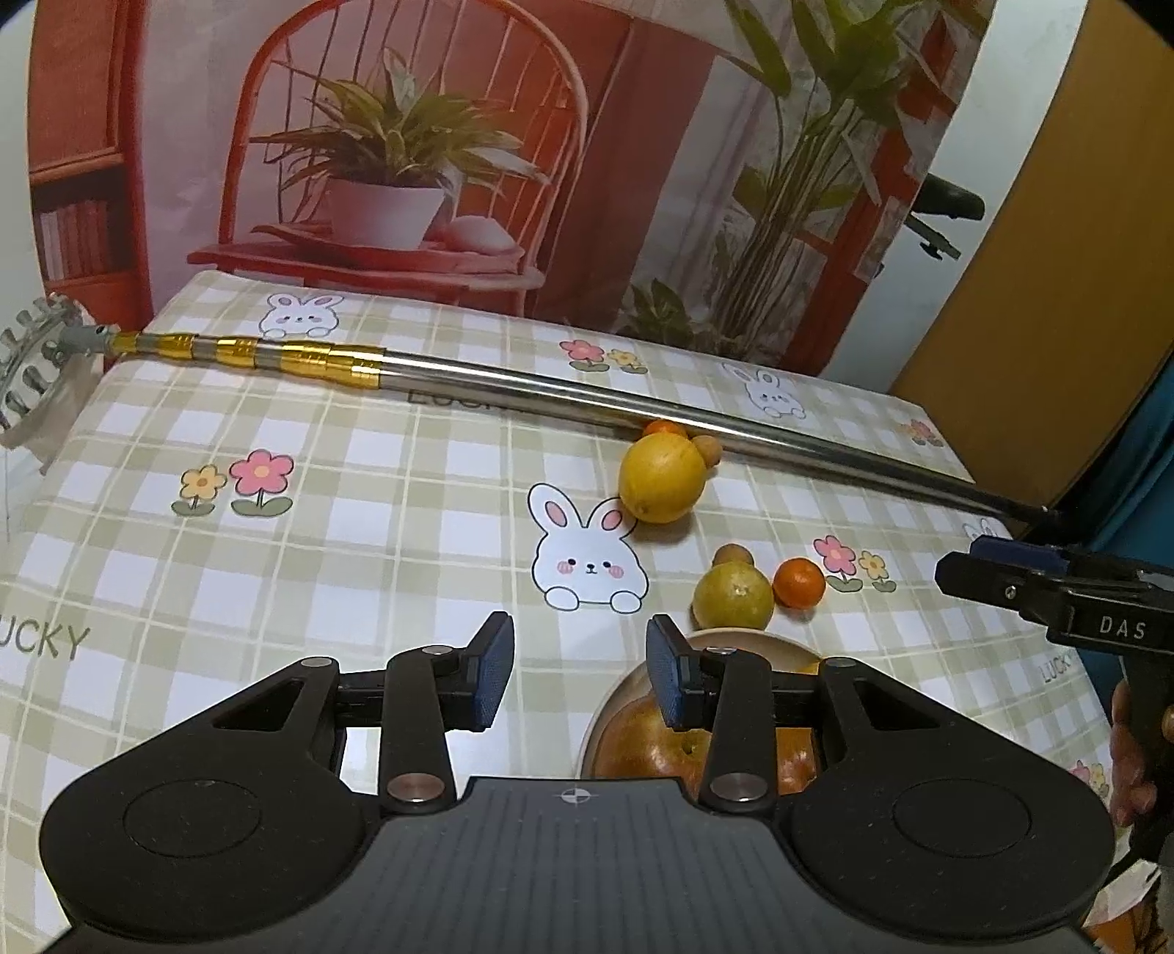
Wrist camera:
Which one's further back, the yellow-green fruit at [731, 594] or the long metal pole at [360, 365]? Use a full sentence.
Of the yellow-green fruit at [731, 594] and the long metal pole at [360, 365], the more remote from the camera is the long metal pole.

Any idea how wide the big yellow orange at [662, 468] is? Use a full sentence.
To grasp the big yellow orange at [662, 468], the gripper must open about 5.9 cm.

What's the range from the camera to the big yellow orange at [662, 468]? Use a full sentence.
Measured from the camera, the big yellow orange at [662, 468] is 33.4 cm away.

